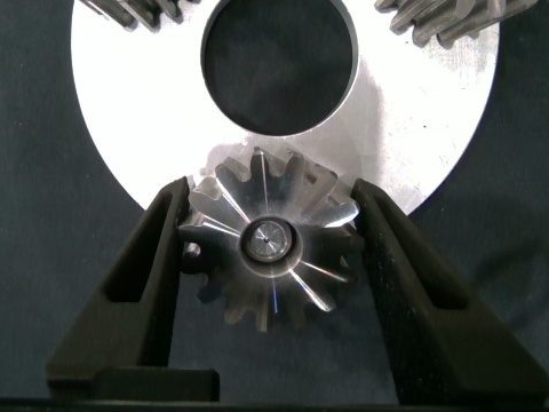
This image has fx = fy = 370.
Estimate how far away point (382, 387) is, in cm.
14.3
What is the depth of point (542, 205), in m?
0.12
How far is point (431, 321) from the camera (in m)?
0.07
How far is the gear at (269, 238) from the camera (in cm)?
10.4
